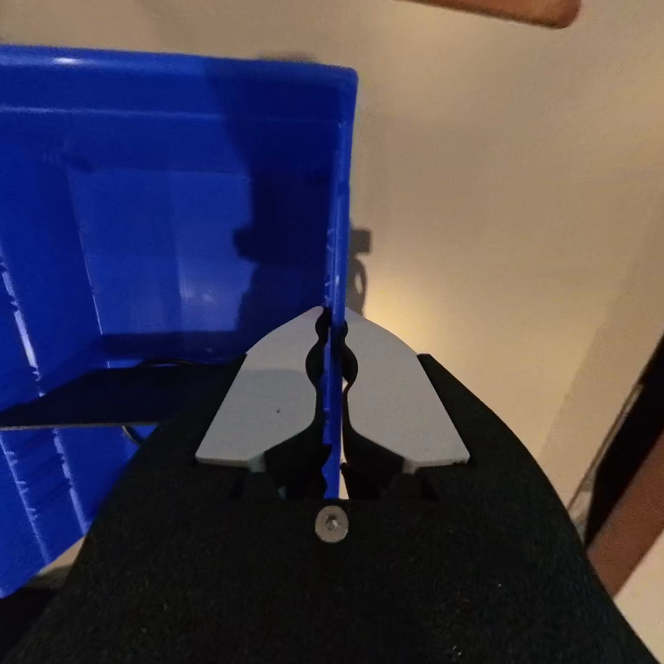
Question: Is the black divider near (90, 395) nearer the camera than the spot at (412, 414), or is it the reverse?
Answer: the spot at (412, 414)

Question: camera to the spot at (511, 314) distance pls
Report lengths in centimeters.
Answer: 21.9 cm

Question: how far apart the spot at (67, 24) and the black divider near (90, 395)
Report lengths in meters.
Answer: 0.228 m

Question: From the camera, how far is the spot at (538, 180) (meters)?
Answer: 0.191 m

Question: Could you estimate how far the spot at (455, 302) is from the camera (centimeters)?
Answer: 21.8 cm

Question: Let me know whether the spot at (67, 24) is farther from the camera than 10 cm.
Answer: yes

